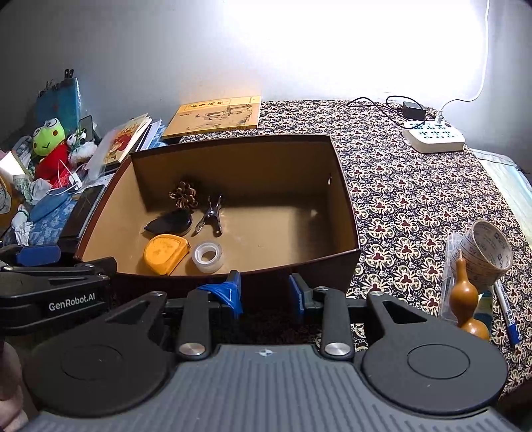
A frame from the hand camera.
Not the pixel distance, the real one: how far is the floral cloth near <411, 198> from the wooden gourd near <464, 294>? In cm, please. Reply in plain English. Best guess: 21.9 cm.
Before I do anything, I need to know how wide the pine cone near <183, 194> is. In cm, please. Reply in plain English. Around 3.9 cm across.
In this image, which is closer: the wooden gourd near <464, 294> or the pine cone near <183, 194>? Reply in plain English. The nearer one is the wooden gourd.
